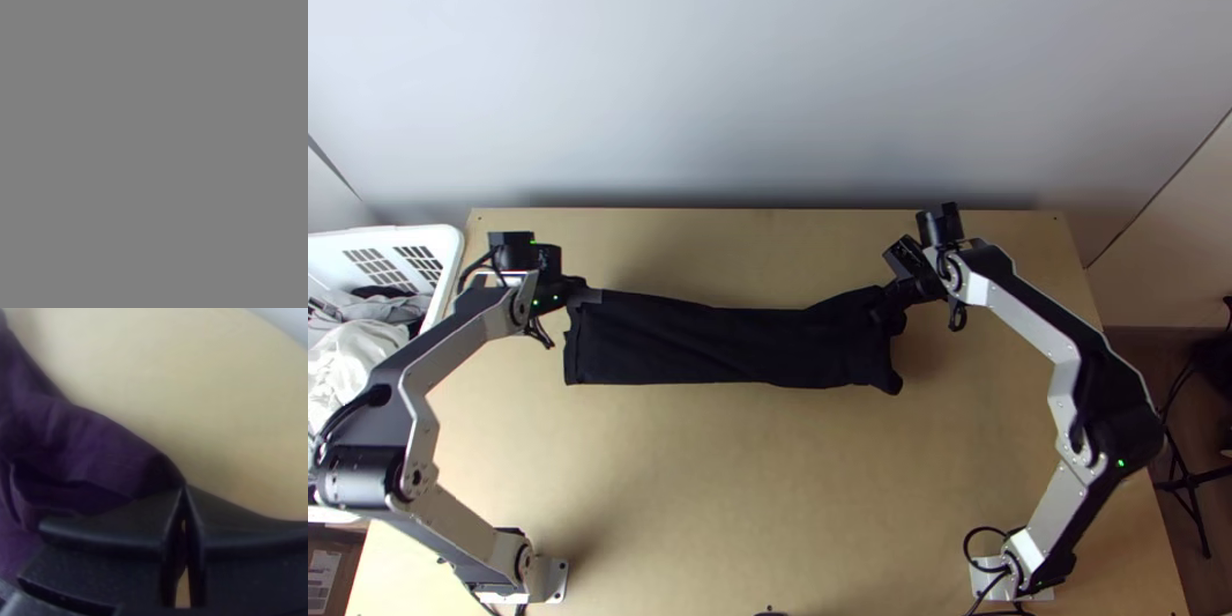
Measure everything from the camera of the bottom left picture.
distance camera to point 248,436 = 6.6 in.
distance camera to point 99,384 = 7.4 in.
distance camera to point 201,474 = 6.5 in.
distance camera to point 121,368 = 7.5 in.
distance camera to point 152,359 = 7.4 in.
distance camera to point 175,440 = 6.8 in.
